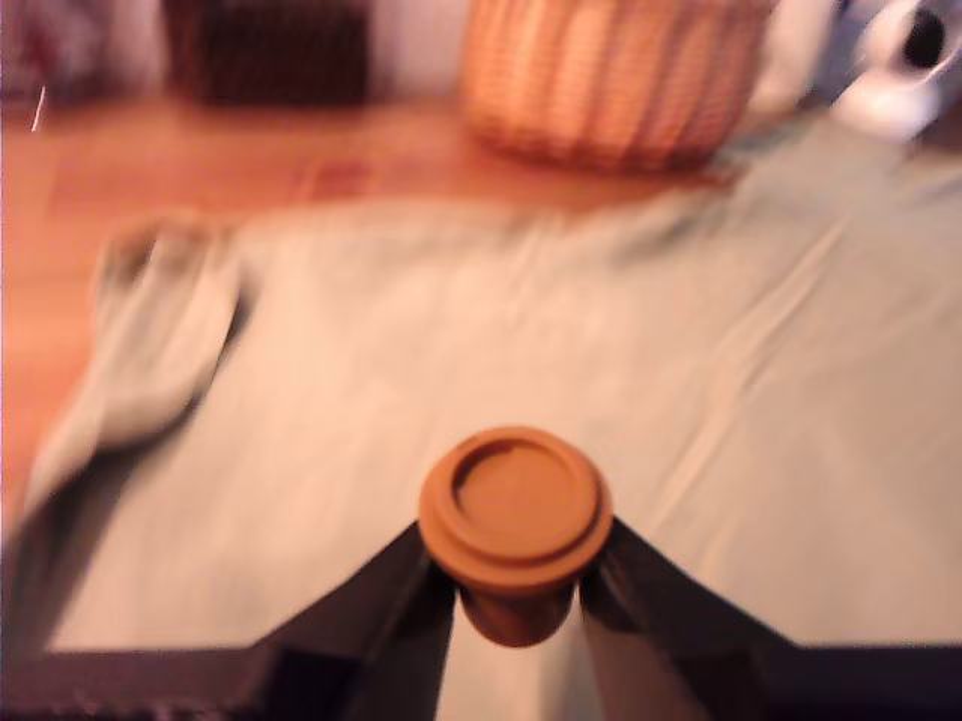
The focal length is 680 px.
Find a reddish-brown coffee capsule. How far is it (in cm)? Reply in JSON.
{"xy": [516, 518], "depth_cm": 9.8}
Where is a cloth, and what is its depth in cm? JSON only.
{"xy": [746, 349], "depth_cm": 30.7}
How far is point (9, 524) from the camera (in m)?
0.167
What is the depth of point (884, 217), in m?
0.453
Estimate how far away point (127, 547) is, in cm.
18.7
